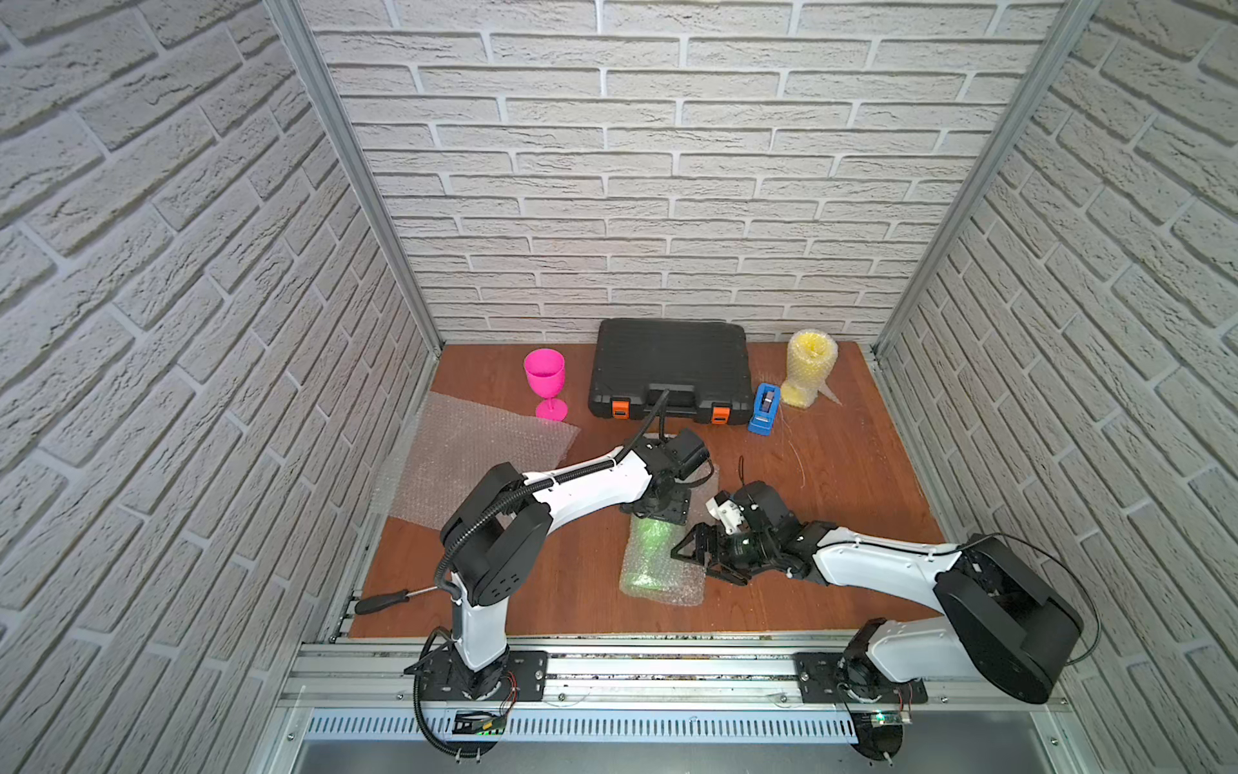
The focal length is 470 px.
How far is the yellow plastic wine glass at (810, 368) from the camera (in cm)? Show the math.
True size ≈ 18.7 cm
Endpoints: (806, 408), (815, 328)
Size in the image = √((815 - 806)² + (408 - 328)²) = 81 px
Distance = focal length × true size / size in the image = 470 × 18.7 / 81 = 108.5 cm
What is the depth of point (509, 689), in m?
0.73
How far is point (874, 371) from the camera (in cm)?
121.5
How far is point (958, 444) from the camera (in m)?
0.98
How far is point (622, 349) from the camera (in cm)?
113.1
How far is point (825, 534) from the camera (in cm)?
64.8
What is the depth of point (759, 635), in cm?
82.0
